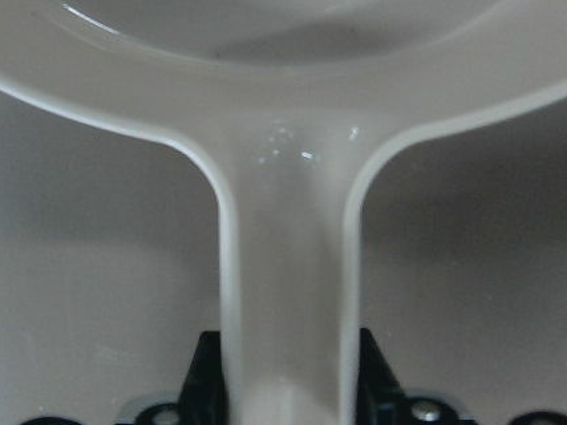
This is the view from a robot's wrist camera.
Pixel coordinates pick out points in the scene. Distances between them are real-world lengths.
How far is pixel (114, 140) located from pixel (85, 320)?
distance from pixel (114, 140) to pixel (85, 320) is roughly 2.5 inches
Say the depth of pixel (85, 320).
The depth at pixel (85, 320) is 8.3 inches.
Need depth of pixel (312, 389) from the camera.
Pixel (312, 389) appears at a camera distance of 5.8 inches.
